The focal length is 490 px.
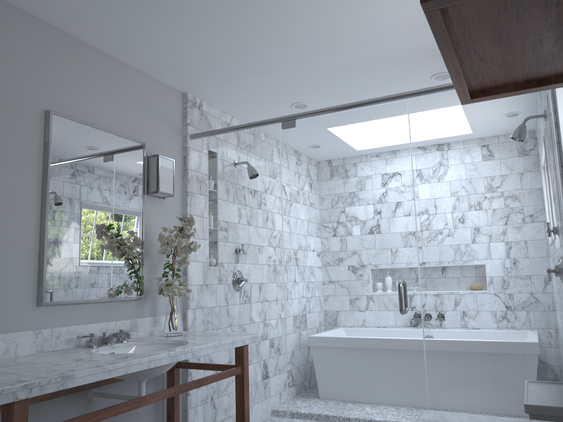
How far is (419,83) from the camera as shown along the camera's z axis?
137 inches

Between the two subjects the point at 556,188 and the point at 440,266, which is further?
the point at 440,266

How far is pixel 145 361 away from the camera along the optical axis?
2.07m

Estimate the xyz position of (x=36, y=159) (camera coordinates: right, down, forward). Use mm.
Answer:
(-1211, -254, 2405)

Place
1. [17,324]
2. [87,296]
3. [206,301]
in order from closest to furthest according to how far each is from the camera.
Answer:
[17,324], [87,296], [206,301]

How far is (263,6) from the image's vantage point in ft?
8.02

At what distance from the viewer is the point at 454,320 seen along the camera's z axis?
6171 mm

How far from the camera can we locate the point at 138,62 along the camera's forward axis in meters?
3.02

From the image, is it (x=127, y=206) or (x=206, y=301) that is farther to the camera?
(x=206, y=301)

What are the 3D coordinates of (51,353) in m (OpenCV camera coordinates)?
(-1.09, 0.67, 2.30)

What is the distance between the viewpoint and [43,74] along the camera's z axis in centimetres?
249

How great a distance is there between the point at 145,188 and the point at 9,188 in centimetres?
91

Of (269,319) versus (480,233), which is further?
(480,233)

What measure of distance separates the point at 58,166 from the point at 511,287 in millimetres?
5668

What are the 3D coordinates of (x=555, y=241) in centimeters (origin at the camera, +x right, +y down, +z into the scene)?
(308, 34, 548)

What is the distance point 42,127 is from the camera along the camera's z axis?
2.45 metres

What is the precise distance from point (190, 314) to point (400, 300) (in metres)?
1.45

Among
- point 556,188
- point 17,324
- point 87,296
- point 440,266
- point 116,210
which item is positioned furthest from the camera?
point 440,266

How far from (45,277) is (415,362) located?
13.9 feet

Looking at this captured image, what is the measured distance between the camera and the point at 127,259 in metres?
2.86

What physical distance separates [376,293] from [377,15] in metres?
4.70

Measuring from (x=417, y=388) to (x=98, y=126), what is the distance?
170 inches

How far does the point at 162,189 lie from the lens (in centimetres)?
310
